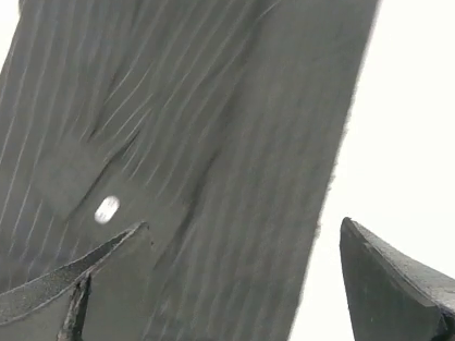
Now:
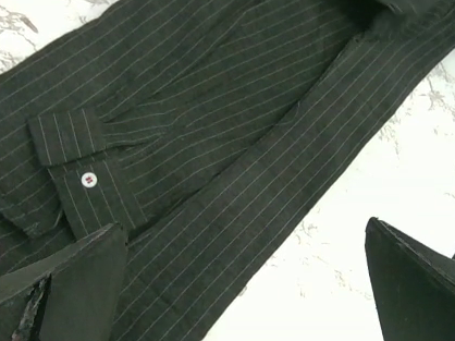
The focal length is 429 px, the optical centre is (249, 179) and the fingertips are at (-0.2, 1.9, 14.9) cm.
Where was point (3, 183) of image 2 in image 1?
[46, 253]
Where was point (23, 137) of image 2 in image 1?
[36, 199]
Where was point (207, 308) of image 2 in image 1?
[288, 274]
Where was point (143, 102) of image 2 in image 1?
[111, 91]
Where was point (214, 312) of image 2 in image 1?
[297, 274]
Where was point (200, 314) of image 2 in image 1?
[284, 283]
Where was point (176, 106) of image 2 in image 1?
[145, 69]
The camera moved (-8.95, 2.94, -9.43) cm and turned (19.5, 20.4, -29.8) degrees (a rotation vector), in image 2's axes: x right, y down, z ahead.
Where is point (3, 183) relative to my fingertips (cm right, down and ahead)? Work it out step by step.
Match in image 1: (46, 253)
Lens distortion: small
With the camera's turn undone = (46, 253) rotated by (-19.5, -20.4, 29.8) degrees = (-282, 247)
Disparity in x = -282 - 3 = -285 px
Pixels from centre = -282 - 249 = -531 px
Depth = (focal length * move right - pixels from centre * move ahead) / disparity = (429 * (-8.95) - (-531) * (-9.43)) / (-285) = (-3839.55 - 5007.33) / (-285) = -8846.88 / (-285) = 31.0 cm
Right of the camera ≈ -17.9 cm
Down from the camera ≈ 0.3 cm
Offset = (right, down, depth) - fingertips = (-17.9, 0.3, 31.0) - (-0.2, 1.9, 14.9) = (-17.7, -1.6, 16.1) cm
Between the fingers? no
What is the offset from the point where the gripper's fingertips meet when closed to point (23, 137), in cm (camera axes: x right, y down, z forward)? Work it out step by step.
Match in image 1: (36, 199)
Lens distortion: small
With the camera's turn undone = (36, 199) rotated by (-19.5, -20.4, 29.8) degrees = (-230, 177)
Disparity in x = -230 - 23 = -253 px
Pixels from centre = -230 - 249 = -479 px
Depth = (focal length * move right - pixels from centre * move ahead) / disparity = (429 * (-8.95) - (-479) * (-9.43)) / (-253) = (-3839.55 - 4516.97) / (-253) = -8356.52 / (-253) = 33.0 cm
Right of the camera ≈ -17.6 cm
Down from the camera ≈ -3.2 cm
Offset = (right, down, depth) - fingertips = (-17.6, -3.2, 33.0) - (-0.2, 1.9, 14.9) = (-17.4, -5.1, 18.1) cm
Between the fingers? no
